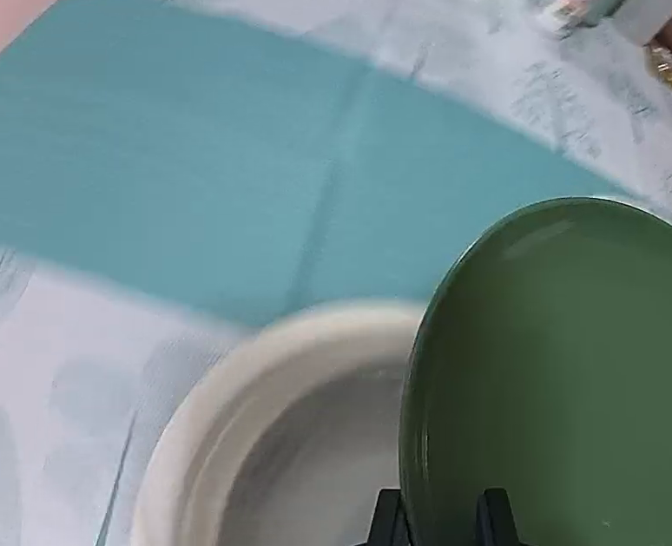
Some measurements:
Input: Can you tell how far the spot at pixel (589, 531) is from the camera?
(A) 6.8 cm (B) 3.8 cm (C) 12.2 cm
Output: (C) 12.2 cm
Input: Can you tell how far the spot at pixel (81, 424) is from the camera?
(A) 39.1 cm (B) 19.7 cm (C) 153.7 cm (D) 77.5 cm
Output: (B) 19.7 cm
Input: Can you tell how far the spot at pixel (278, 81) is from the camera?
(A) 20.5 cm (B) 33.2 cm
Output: (B) 33.2 cm
